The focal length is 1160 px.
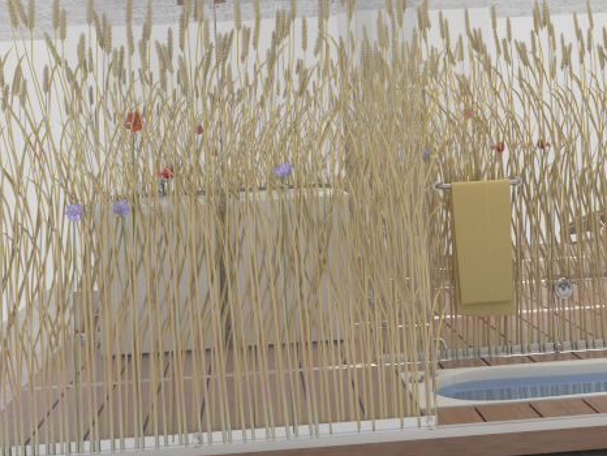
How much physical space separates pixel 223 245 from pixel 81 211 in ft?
1.75

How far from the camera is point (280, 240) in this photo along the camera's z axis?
14.1 feet

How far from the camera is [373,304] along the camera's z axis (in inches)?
171

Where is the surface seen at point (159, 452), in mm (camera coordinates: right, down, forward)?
(-527, 820, 4361)

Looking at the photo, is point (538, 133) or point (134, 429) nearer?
point (134, 429)

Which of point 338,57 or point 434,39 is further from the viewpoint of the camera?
point 434,39

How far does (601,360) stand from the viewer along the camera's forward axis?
540 cm

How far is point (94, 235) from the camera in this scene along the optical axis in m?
4.27

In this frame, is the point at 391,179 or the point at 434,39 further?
the point at 434,39

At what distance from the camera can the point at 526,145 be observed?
5.57 metres

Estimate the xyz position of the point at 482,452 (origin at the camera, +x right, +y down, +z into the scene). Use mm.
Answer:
(674, 839, 4414)

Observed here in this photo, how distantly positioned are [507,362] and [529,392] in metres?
0.44

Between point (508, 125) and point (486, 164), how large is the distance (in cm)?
22

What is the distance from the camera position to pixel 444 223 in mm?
5583

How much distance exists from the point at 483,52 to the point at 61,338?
8.12 feet

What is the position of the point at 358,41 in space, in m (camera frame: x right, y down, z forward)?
(0.21, -0.70, 4.25)

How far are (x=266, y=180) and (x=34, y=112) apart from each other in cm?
88

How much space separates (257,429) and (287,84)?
1278 mm

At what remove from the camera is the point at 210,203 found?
4.28 m

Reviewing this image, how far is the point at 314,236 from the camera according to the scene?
430cm

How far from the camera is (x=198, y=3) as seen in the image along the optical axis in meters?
4.22
